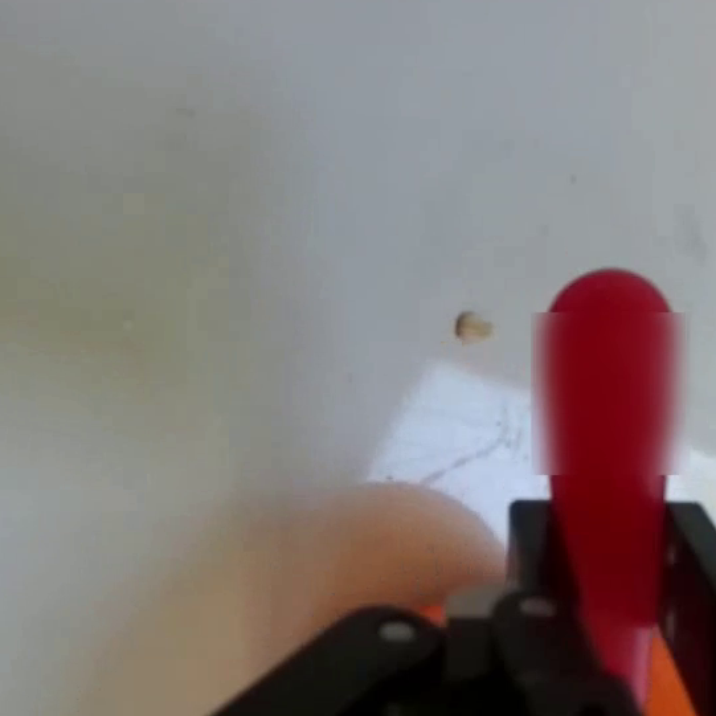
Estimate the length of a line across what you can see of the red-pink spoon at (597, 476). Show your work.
Physical span: about 1.9 cm
Edges: (549, 476), (665, 476)
Apparent span = 665 - 549 = 116 px
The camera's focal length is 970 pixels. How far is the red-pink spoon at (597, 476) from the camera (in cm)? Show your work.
Distance from the camera = focal length * physical span / apparent span = 970 * 1.9 / 116 = 15.9 cm
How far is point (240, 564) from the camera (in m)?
0.208
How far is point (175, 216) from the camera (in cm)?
18.3
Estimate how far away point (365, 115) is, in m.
0.196
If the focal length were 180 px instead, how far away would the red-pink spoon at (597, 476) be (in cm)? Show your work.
Distance from the camera = focal length * physical span / apparent span = 180 * 1.9 / 116 = 2.9 cm
